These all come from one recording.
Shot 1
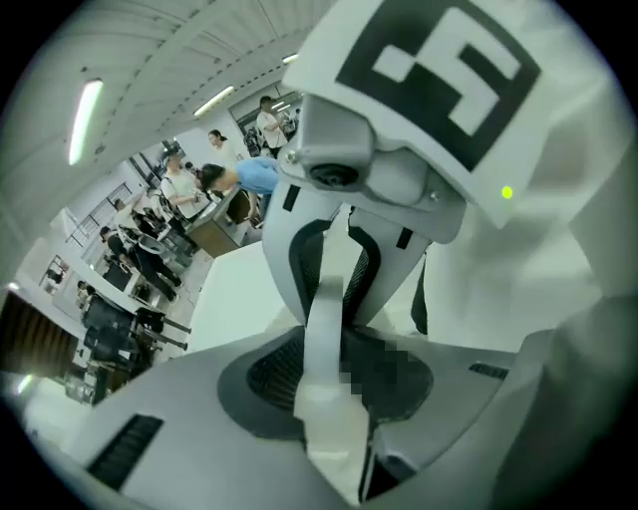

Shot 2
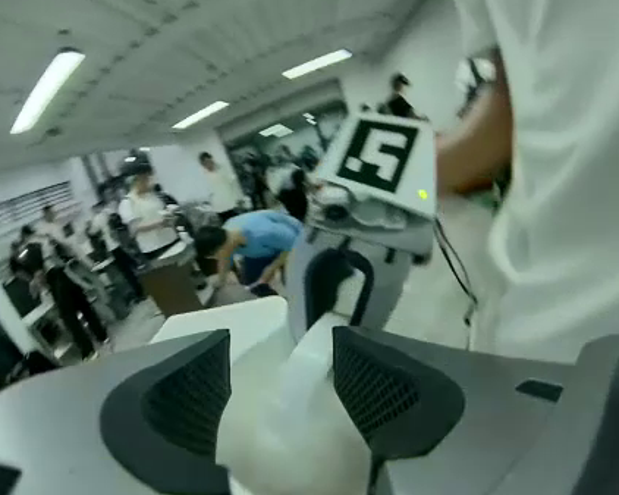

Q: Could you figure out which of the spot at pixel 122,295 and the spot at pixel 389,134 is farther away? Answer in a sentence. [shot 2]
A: Comparing how far the spot at pixel 122,295 and the spot at pixel 389,134 are from the camera, the farther is the spot at pixel 122,295.
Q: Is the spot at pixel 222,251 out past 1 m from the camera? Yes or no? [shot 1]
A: yes
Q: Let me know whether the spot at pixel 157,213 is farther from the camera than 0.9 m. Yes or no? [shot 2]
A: yes
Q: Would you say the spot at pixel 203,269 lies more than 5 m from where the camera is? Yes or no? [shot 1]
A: no
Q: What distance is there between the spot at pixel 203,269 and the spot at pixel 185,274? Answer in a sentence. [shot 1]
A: Measured in 3D, the distance from the spot at pixel 203,269 to the spot at pixel 185,274 is 0.69 m.
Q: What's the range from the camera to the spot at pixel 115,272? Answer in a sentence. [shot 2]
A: The spot at pixel 115,272 lies at roughly 2.55 m from the camera.
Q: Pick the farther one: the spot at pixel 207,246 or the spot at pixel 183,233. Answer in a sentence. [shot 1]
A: Given the spot at pixel 207,246 and the spot at pixel 183,233, the farther one from the lens is the spot at pixel 183,233.
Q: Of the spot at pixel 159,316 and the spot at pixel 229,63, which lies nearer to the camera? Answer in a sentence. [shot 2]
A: Measured from the camera, the closer of the spot at pixel 159,316 and the spot at pixel 229,63 is the spot at pixel 159,316.
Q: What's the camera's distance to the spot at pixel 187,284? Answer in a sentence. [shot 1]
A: The camera sees the spot at pixel 187,284 at a depth of 2.05 m.
